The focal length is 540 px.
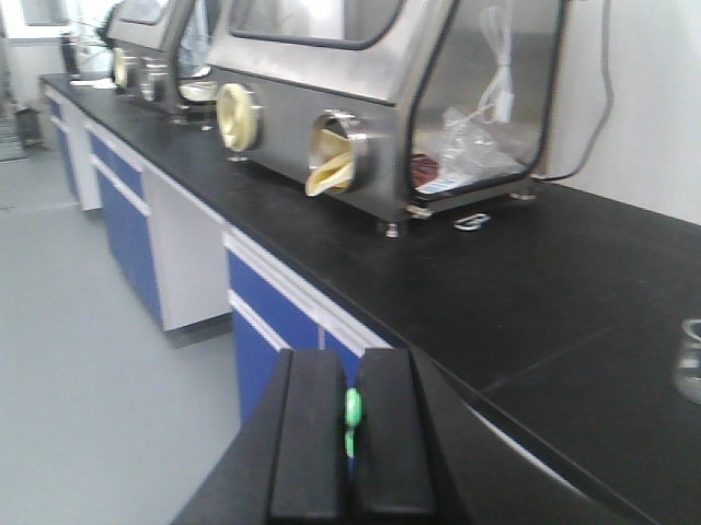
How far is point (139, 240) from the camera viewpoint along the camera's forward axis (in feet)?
6.247

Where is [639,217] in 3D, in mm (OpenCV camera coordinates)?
(561, -53, 1057)

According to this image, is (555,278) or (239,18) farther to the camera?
(239,18)

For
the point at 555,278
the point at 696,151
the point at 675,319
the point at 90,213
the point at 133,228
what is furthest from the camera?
the point at 90,213

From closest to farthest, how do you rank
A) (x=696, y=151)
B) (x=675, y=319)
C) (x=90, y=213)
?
(x=675, y=319) < (x=696, y=151) < (x=90, y=213)

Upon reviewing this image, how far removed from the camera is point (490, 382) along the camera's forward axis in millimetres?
586

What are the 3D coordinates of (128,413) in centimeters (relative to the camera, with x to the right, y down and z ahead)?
(-65.7, 50.7, 162.5)

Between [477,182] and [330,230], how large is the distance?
30.5 centimetres

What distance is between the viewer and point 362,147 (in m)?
0.919

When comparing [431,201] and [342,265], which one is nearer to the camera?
[342,265]

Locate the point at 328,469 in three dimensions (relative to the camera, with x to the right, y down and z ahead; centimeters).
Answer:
(-0.3, 3.4, 8.2)

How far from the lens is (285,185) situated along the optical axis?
4.003 ft

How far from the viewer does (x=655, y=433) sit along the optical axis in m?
0.519

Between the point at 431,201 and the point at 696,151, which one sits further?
the point at 696,151

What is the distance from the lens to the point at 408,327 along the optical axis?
26.87 inches

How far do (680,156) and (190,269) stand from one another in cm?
145.4

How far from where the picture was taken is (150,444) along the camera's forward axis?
59.66 inches

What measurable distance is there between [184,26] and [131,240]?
0.785 meters

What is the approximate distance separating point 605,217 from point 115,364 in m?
1.581

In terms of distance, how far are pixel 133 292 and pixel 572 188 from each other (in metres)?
1.821

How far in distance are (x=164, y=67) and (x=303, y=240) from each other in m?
1.159

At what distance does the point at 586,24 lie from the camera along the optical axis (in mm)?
1132

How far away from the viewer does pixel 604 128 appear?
115.0 centimetres
